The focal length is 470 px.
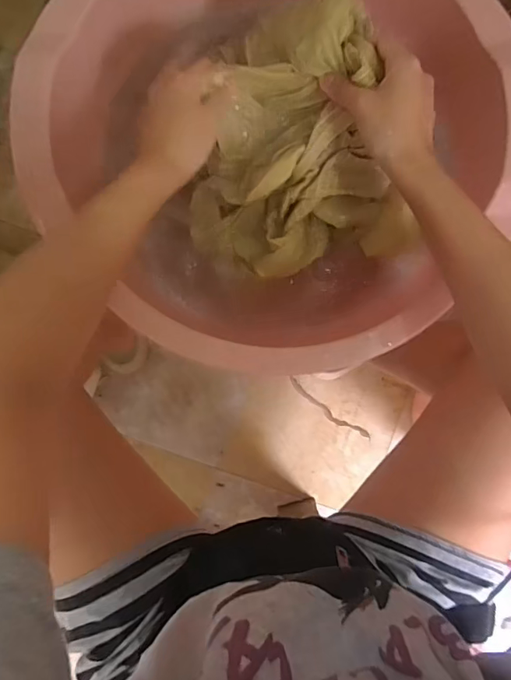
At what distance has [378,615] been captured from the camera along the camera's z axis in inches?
11.02

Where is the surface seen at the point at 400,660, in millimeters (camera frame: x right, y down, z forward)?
(76, 167, 247)

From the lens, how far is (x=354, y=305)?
503 mm

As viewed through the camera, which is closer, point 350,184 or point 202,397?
point 350,184

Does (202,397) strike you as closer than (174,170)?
No

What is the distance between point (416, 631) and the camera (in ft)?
0.861

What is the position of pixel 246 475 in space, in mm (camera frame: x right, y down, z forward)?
(-17, 259, 899)

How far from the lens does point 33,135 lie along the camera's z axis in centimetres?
39.7

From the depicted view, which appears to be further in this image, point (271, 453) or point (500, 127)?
point (271, 453)

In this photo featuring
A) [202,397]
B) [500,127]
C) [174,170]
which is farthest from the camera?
[202,397]

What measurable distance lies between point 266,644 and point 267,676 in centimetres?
1.5

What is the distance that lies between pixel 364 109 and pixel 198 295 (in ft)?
0.796

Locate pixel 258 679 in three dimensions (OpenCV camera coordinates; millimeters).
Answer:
(2, 176, 247)

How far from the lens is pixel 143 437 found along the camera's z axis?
911 millimetres

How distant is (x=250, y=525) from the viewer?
0.495 m

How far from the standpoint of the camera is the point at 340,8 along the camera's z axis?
37.1 centimetres

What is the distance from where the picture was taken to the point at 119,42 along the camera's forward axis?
44.9 cm

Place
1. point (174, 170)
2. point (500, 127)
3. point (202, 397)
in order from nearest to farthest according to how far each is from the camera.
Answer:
point (174, 170) < point (500, 127) < point (202, 397)

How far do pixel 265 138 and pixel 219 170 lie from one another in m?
0.055

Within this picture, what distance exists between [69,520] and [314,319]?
30.8cm

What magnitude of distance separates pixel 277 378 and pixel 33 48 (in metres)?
0.638

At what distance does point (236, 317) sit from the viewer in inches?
20.10

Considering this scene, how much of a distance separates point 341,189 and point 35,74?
0.285 m
